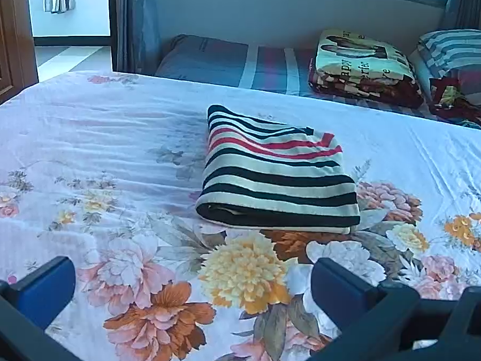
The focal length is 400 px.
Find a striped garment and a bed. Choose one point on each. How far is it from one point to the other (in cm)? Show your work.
Striped garment: pixel (277, 173), depth ≈ 56.7 cm
Bed: pixel (77, 173), depth ≈ 62.4 cm
Offset in the image plane ≈ 30.8 cm
Depth offset = 62.4 − 56.7 = 5.7 cm
Distance = √(offset in the image plane² + depth offset²) = √(30.8² + 5.7²) = 31.3 cm
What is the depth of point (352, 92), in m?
1.608
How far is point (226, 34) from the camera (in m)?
2.248
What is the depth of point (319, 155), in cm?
61.0
